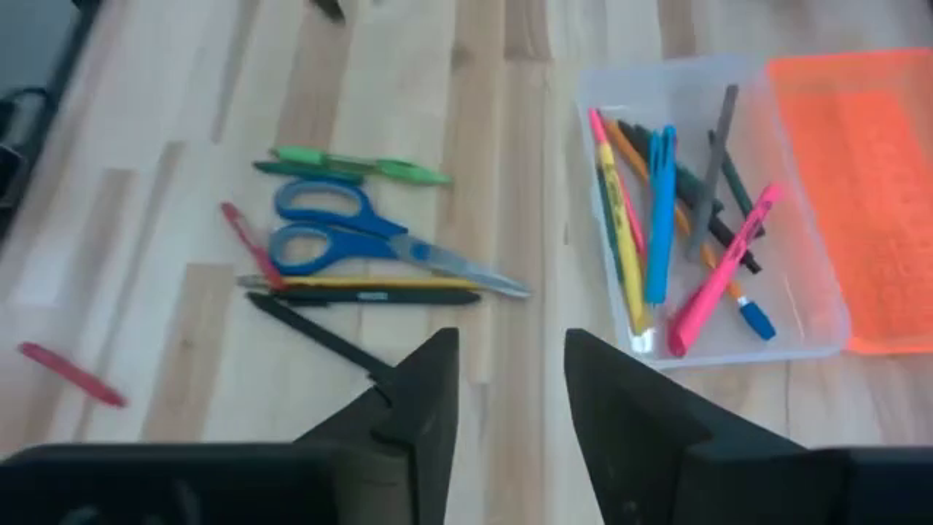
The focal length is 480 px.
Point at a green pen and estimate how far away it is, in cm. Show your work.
Pixel: (400, 169)
Edge pixels: (273, 149), (450, 179)
Size in the image = √((450 − 273)² + (179 − 149)²) = 180 px
Actual size ≈ 13.9 cm
Distance from the camera = focal length × actual size ÷ size in the image = 480 × 13.9 ÷ 180 = 37.1 cm
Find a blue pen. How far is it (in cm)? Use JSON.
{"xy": [662, 159], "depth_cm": 33.2}
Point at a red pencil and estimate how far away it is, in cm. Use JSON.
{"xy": [235, 218], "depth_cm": 34.6}
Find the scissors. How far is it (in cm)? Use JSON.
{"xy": [365, 235], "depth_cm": 33.8}
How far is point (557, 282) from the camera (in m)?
0.325
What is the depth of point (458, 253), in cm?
33.2
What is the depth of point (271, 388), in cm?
30.7
